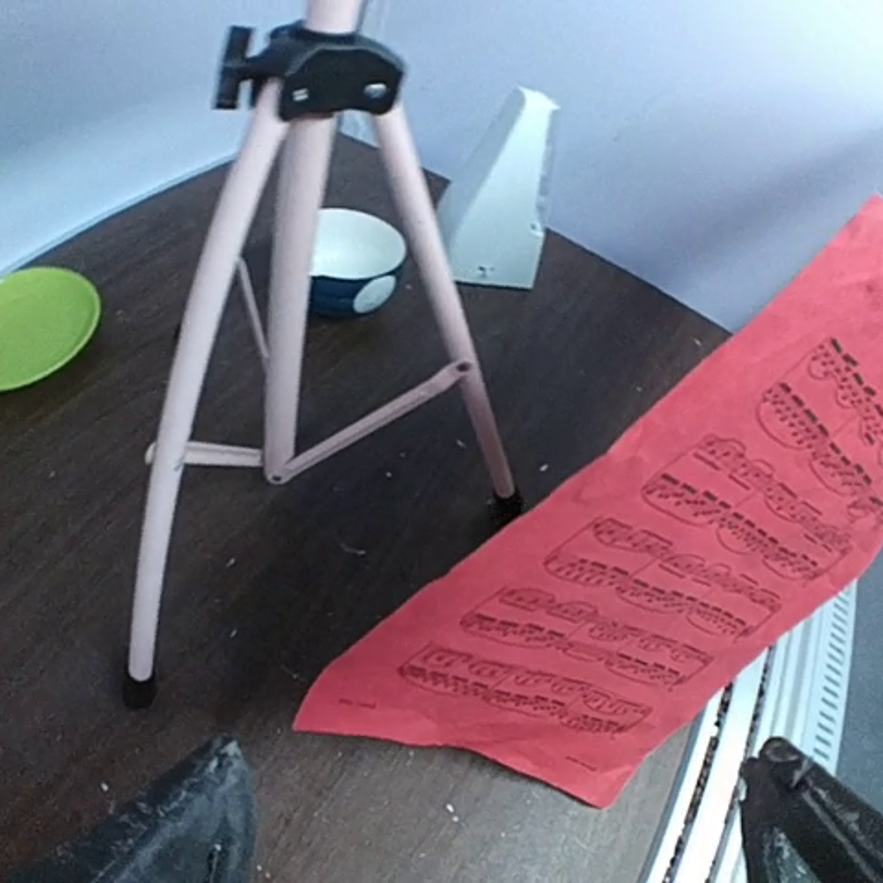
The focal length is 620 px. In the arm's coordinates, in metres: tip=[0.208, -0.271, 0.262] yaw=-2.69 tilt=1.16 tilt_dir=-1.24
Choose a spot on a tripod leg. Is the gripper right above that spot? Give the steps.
Tripod leg: pixel (265, 133)
Spot straight below the gripper: (364, 865)
Offset right in the picture ~ -0.090 m
Offset up in the picture ~ 0.184 m
Picture right, in the arm's axes = (cos(yaw), sin(yaw)) = (cos(-2.69), sin(-2.69)) = (-0.900, -0.436)
Picture up, in the arm's axes = (-sin(yaw), cos(yaw)) = (0.436, -0.900)
Move = offset right * picture right + offset up * picture up = -0.090 * (-0.900, -0.436) + 0.184 * (0.436, -0.900) = (0.161, -0.126) m
Target = tip + move = (0.208, -0.271) + (0.161, -0.126) = (0.369, -0.397) m
Length of the move = sqrt(0.161**2 + (-0.126)**2) = 0.204 m
Lined up (within 0.02 m)? 0.204 >= 0.02, so no
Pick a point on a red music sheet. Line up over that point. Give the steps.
Red music sheet: pixel (593, 626)
Spot straight below the gripper: (364, 865)
Offset right in the picture ~ 0.074 m
Offset up in the picture ~ 0.093 m
Picture right, in the arm's axes = (cos(yaw), sin(yaw)) = (cos(-2.69), sin(-2.69)) = (-0.900, -0.436)
Picture up, in the arm's axes = (-sin(yaw), cos(yaw)) = (0.436, -0.900)
Move = offset right * picture right + offset up * picture up = 0.074 * (-0.900, -0.436) + 0.093 * (0.436, -0.900) = (-0.026, -0.116) m
Target = tip + move = (0.208, -0.271) + (-0.026, -0.116) = (0.182, -0.387) m
Length of the move = sqrt((-0.026)**2 + (-0.116)**2) = 0.119 m
Lined up to begin with (within 0.02 m)? 0.119 >= 0.02, so no
